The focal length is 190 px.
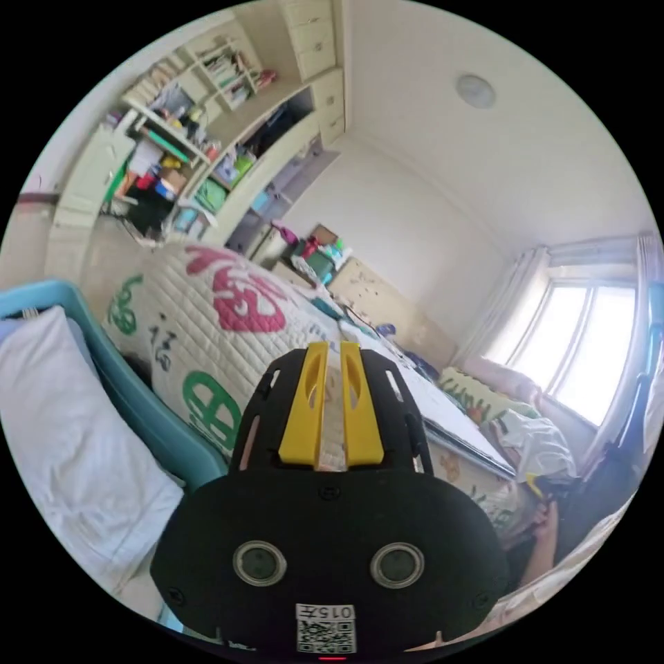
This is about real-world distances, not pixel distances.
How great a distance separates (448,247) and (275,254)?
2.684 meters

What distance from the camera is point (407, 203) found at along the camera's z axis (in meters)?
2.528

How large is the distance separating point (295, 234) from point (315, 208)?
2.012 ft

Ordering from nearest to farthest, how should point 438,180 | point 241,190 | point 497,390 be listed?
point 497,390, point 241,190, point 438,180

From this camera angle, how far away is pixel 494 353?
2055 mm

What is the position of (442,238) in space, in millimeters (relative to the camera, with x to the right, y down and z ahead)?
(1716, -1614, 2627)

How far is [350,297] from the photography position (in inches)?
109.52

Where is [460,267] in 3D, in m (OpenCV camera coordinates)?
(2.055, -1.171, 2.709)

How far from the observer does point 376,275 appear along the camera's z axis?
280.5cm

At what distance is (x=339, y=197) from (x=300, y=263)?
4.371ft

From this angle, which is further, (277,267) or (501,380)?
(277,267)

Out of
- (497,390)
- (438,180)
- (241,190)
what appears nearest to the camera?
(497,390)

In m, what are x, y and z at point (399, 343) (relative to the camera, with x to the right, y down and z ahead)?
(0.972, 0.082, 2.899)

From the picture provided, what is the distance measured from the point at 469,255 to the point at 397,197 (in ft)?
5.036

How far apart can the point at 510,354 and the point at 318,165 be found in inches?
157.91

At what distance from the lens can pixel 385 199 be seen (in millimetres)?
2531

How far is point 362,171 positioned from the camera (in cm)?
241.4

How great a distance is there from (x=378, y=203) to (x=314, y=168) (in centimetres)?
117.4

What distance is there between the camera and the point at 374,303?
2.826m

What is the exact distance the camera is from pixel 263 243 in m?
2.290

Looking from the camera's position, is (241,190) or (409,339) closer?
(241,190)

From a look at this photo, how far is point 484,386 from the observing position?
1350 mm
